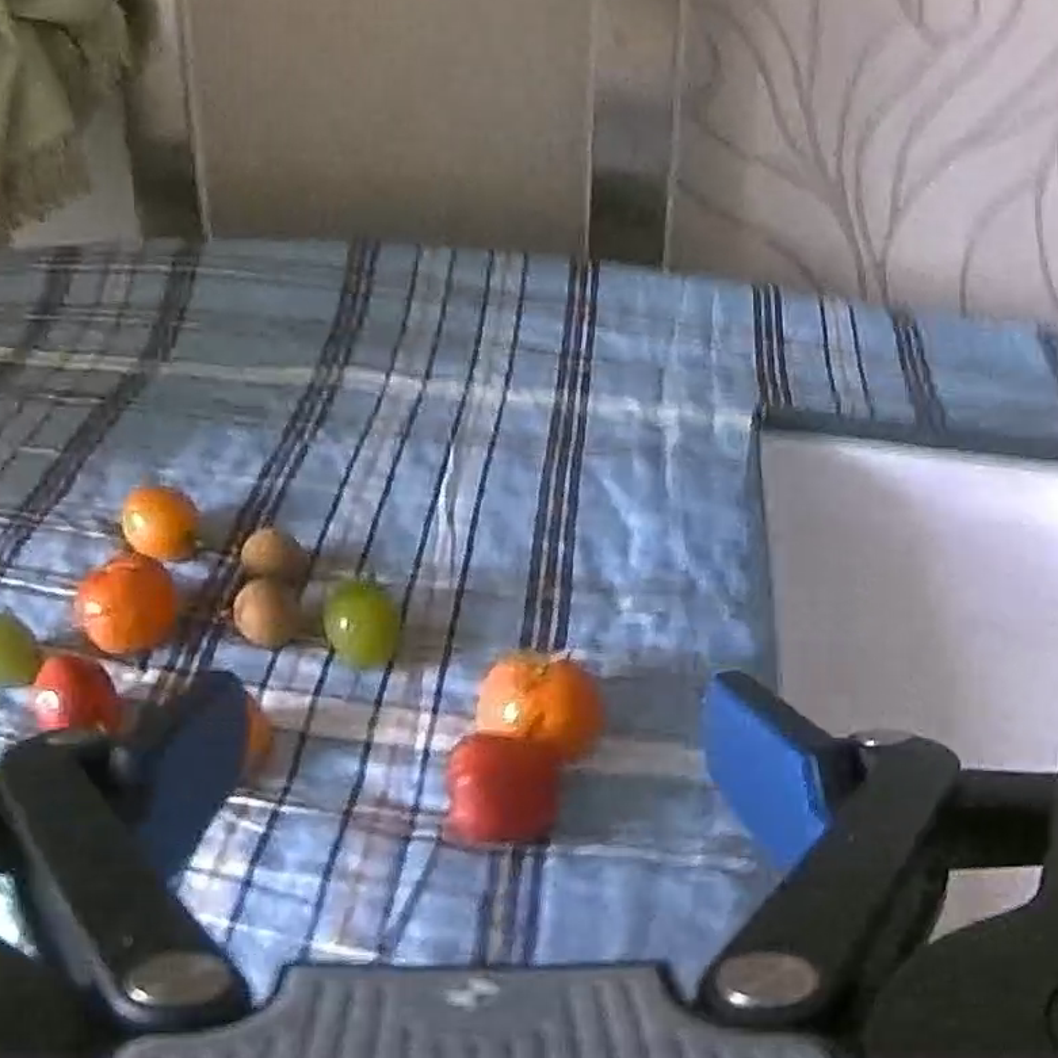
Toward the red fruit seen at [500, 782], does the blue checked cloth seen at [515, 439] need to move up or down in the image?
Down.
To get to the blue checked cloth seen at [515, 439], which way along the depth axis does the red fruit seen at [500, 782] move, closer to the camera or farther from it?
Farther.
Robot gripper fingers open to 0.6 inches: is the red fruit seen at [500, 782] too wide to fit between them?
Yes.
